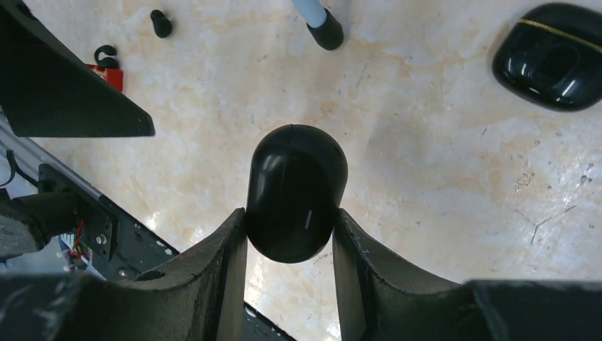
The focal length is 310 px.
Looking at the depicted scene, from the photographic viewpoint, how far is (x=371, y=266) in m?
0.082

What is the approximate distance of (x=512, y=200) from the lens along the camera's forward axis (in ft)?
0.601

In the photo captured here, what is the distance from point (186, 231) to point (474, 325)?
1.106 feet

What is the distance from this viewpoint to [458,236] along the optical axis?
20.1 cm

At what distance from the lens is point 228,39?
0.269m

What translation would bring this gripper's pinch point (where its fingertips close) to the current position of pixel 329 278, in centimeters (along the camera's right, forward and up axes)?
(2.8, 10.7, -6.8)

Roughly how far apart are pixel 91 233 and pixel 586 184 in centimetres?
52.5

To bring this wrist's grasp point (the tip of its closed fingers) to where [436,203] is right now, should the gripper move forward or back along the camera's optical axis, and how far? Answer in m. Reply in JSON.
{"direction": "forward", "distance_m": 0.056}

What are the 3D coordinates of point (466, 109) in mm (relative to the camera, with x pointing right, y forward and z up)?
(102, 188, 39)

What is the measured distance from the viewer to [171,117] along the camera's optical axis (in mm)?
321

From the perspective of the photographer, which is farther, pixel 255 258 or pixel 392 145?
pixel 255 258

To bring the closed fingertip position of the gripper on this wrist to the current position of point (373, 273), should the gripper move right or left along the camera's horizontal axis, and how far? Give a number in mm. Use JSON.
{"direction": "right", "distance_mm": 22}

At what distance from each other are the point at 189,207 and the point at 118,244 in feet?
0.529

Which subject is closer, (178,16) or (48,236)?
(178,16)

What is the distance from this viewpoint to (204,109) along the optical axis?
11.66 inches

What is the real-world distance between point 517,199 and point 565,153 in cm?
3.5

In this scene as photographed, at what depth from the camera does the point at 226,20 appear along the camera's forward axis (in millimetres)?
266

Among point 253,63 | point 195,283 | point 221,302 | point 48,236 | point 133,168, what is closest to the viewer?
point 195,283

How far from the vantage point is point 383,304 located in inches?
2.65

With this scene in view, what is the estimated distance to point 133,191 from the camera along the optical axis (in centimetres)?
37.7

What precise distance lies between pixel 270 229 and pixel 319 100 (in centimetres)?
13.6

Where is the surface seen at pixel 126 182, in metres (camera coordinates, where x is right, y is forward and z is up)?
(-0.219, 0.382, -0.012)

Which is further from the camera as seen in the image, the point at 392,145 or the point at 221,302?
the point at 392,145

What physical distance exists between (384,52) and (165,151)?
0.249m

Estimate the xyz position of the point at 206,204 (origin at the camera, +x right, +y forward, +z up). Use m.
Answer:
(-0.098, 0.316, -0.033)

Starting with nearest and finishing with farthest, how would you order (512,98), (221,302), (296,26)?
(221,302) → (512,98) → (296,26)

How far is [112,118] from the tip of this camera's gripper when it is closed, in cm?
11.1
